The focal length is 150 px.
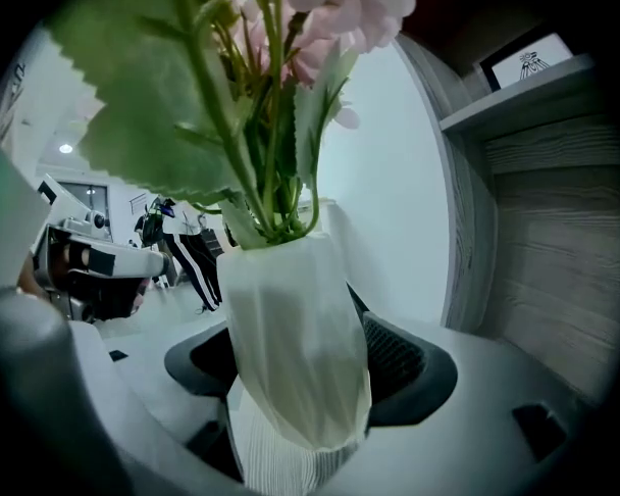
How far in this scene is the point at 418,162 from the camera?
1.020 feet

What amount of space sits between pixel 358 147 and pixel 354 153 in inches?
2.10

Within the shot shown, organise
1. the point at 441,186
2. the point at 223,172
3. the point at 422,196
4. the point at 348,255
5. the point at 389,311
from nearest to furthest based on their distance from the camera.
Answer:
the point at 223,172
the point at 441,186
the point at 422,196
the point at 389,311
the point at 348,255

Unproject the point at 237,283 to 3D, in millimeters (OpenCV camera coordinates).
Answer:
(-38, 19, 75)

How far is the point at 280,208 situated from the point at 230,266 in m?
0.042

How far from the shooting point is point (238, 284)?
75 millimetres

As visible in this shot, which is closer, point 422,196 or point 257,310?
point 257,310

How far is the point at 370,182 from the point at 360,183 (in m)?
0.106

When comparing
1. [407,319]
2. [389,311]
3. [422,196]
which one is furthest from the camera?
[389,311]

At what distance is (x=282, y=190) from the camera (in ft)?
0.259

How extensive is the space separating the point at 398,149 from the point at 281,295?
1.658 ft

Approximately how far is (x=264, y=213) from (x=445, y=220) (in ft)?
1.286

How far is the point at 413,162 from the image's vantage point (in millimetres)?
328

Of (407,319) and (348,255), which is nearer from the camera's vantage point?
(407,319)

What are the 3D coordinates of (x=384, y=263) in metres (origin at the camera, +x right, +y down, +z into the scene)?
(0.314, 0.068, 0.612)

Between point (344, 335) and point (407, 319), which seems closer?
point (344, 335)

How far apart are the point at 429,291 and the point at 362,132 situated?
62.3 cm

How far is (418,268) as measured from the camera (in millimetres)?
408

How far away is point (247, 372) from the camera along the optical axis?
72 millimetres

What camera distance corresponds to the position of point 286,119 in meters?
0.062

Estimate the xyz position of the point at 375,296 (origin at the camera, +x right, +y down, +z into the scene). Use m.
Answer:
(0.347, 0.258, 0.766)

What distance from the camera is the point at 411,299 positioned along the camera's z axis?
0.461 metres

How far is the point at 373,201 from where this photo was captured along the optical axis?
1.956 ft
